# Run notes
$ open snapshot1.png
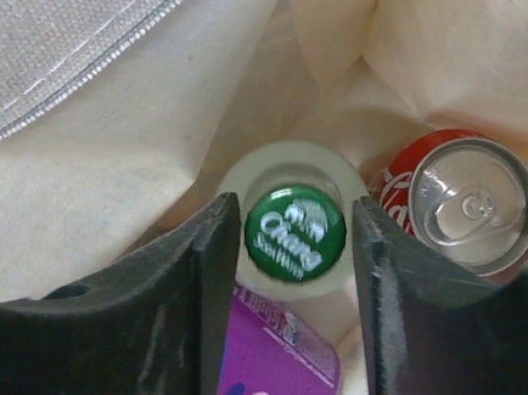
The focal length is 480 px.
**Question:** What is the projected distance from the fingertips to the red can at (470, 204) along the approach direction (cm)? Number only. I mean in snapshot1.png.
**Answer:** 1.9

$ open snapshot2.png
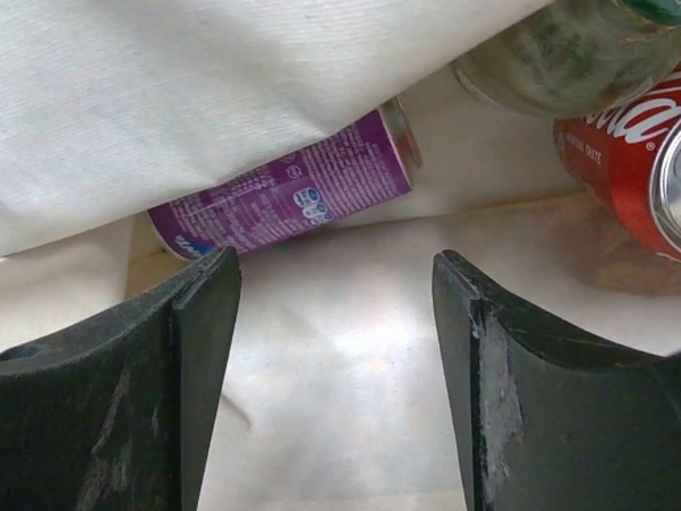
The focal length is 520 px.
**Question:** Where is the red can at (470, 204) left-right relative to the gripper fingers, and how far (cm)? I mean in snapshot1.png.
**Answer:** right 6.4

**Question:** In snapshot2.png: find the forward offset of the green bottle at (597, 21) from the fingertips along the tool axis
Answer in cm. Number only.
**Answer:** 2.9

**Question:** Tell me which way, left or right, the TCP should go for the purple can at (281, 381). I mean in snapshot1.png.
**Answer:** left

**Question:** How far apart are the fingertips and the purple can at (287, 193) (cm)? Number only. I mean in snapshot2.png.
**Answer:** 6.8

